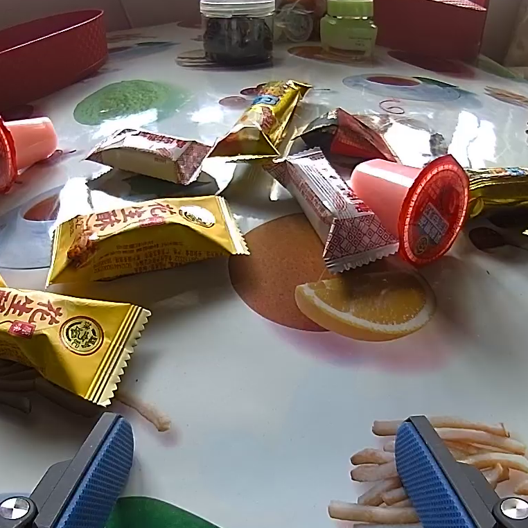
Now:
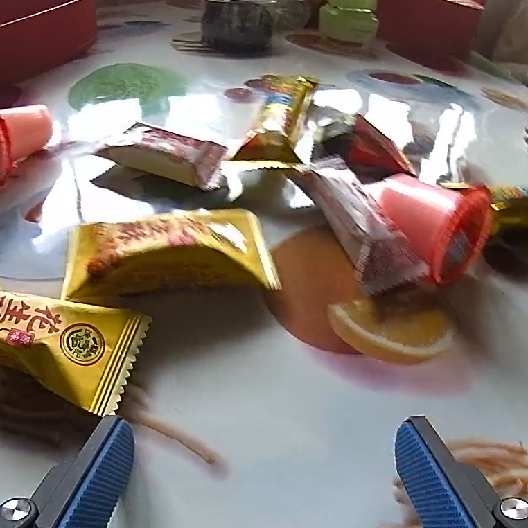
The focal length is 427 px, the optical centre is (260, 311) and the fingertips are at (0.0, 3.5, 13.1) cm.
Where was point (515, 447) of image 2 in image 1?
[496, 429]
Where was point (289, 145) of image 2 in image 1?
[265, 138]
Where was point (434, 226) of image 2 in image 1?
[403, 201]
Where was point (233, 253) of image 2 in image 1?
[200, 228]
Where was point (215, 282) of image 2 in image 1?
[187, 258]
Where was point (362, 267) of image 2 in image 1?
[329, 246]
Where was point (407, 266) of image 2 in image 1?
[379, 245]
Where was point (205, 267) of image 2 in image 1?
[175, 244]
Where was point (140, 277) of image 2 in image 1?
[117, 260]
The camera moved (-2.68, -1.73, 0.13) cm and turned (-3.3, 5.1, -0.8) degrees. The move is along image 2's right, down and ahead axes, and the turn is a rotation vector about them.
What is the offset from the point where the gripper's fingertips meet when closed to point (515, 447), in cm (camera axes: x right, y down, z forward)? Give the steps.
In image 1: (496, 429)
Lens distortion: too large to triangulate
Depth by eye ~ 13.1 cm
Right of the camera ~ 9.4 cm
Down from the camera ~ 5.0 cm
From the fingertips = (right, down, depth) - fingertips = (9.4, 5.0, 13.1) - (0.0, 3.5, 13.1) = (9.4, 1.5, 0.0) cm
Is that point where the fingertips would close? no
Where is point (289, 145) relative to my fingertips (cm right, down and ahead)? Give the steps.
In image 1: (265, 138)
Lens distortion: small
Without the rotation = (265, 138) rotated by (3.3, -5.1, 0.8) degrees = (229, 108)
Shift in x = 229 - 289 = -60 px
Pixels from centre = 229 - 260 = -31 px
Depth = (focal length * move right - pixels from centre * move ahead) / shift = (427 * (-2.68) - (-31) * 0.13) / (-60) = (-1144.36 - (-4.03)) / (-60) = -1140.33 / (-60) = 19.0 cm
Right of the camera ~ 1.4 cm
Down from the camera ~ -7.9 cm
From the fingertips = (right, down, depth) - fingertips = (1.4, -7.9, 19.0) - (0.0, 3.5, 13.1) = (1.4, -11.4, 5.9) cm
Is that point where the fingertips would close? no
